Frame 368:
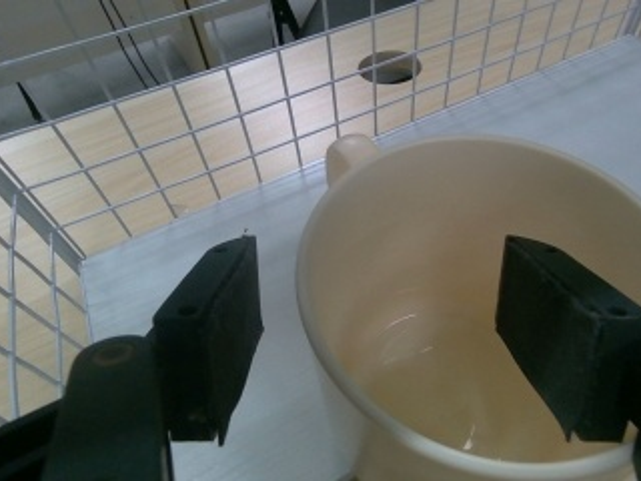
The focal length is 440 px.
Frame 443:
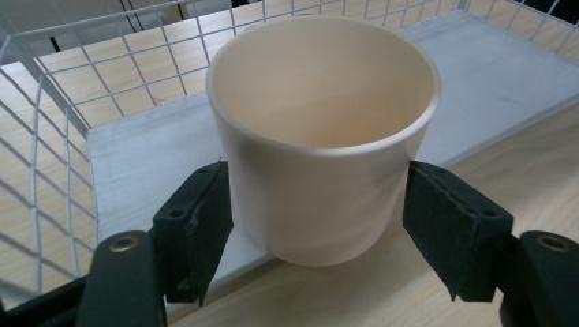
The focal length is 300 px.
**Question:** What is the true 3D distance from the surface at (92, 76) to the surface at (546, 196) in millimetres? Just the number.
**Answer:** 396

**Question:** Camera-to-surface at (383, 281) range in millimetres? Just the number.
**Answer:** 163

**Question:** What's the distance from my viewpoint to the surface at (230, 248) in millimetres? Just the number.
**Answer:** 161

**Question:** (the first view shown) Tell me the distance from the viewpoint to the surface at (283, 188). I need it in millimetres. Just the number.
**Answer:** 250

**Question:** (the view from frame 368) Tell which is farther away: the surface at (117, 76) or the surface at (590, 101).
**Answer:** surface at (117, 76)

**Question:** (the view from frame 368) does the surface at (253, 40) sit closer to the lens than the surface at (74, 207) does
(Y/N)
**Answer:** N

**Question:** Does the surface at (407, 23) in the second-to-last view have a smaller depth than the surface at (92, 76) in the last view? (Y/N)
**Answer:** N

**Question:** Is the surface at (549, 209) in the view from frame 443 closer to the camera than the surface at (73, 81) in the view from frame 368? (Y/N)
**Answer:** Y

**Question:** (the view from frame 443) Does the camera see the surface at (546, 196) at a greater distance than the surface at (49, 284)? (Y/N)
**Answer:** Y

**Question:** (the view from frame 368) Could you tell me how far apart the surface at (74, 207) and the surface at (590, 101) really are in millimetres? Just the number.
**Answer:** 332

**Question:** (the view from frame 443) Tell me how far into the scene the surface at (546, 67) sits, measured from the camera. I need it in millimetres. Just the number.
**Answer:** 262

